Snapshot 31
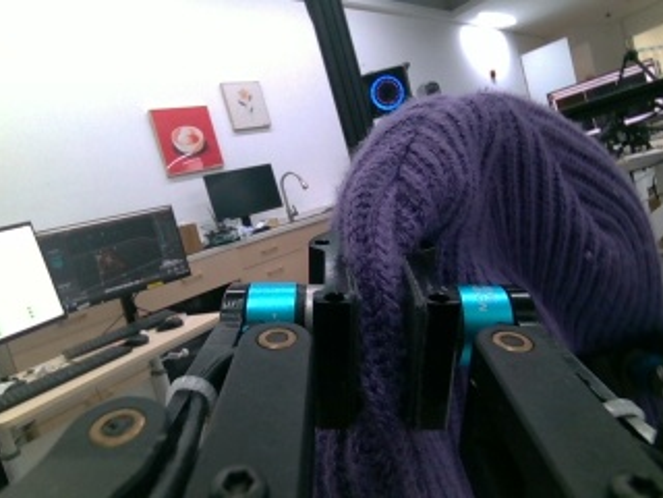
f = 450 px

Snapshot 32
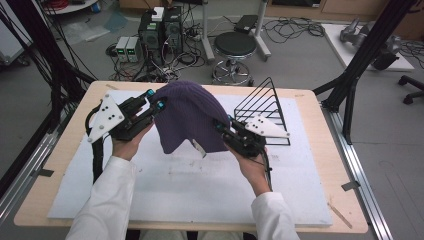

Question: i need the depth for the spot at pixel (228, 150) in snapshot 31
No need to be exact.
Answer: 3.6m

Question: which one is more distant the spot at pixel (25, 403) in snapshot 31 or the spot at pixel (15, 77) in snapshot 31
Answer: The spot at pixel (15, 77) in snapshot 31

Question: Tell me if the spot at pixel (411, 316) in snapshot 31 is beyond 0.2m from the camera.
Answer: No

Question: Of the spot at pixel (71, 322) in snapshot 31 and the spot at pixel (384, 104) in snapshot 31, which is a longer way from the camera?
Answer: The spot at pixel (71, 322) in snapshot 31

